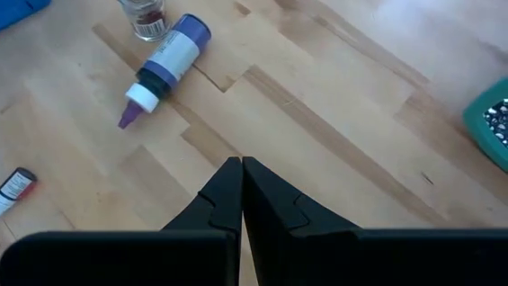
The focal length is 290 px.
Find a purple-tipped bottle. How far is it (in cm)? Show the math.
Location: (167, 65)
Opposite edges: (119, 126), (201, 22)
Size in pixels = √((201 − 119)² + (126 − 22)²) = 132 px
Real size ≈ 12.0 cm
Distance from the camera = focal length × real size / size in pixels = 290 × 12.0 / 132 = 26.4 cm
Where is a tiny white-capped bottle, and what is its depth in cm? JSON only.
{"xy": [17, 186], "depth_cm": 24.2}
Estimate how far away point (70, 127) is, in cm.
27.6
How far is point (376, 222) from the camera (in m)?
0.237
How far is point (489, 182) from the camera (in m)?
0.242
